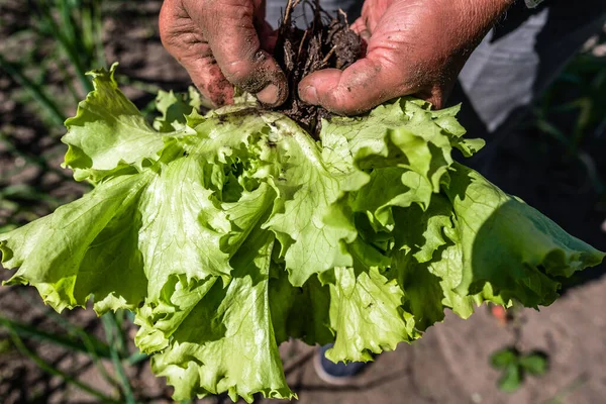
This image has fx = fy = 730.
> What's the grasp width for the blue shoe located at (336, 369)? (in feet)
0.3
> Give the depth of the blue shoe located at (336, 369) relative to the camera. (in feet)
4.6
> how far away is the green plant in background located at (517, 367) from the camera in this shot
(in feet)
4.8
